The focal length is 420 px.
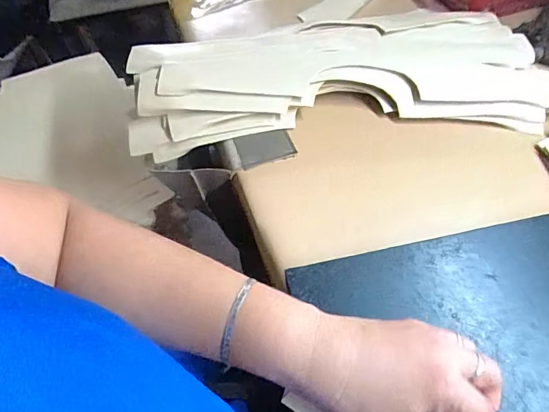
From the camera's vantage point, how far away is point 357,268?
350mm

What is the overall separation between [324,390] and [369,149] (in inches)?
11.23

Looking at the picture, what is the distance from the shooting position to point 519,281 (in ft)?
1.102

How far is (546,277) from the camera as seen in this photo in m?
0.336

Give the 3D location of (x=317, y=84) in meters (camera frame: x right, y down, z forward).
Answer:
(0.049, -0.139, 0.479)

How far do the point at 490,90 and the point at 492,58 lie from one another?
53mm

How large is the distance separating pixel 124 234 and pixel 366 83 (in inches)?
12.89

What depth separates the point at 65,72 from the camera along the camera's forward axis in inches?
27.18

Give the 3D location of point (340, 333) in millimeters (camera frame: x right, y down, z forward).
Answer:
(41, 79, 258)

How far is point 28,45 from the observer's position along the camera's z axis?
1.276 meters

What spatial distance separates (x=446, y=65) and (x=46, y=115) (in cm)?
59.2

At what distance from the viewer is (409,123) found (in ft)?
1.581

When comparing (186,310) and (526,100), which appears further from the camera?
(526,100)

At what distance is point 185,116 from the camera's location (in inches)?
18.23

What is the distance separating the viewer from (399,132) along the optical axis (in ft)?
1.561

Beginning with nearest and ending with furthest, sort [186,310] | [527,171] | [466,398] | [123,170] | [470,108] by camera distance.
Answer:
[466,398] < [186,310] < [527,171] < [470,108] < [123,170]

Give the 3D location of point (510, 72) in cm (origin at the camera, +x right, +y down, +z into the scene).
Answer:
(27.6, -15.6, 48.4)

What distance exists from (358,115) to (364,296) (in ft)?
0.773

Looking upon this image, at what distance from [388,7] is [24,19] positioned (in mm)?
1148

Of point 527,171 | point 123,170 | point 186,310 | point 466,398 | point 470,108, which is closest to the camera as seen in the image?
point 466,398

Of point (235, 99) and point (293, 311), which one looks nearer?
point (293, 311)

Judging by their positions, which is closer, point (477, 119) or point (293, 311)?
point (293, 311)

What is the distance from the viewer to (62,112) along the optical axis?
67.1 cm
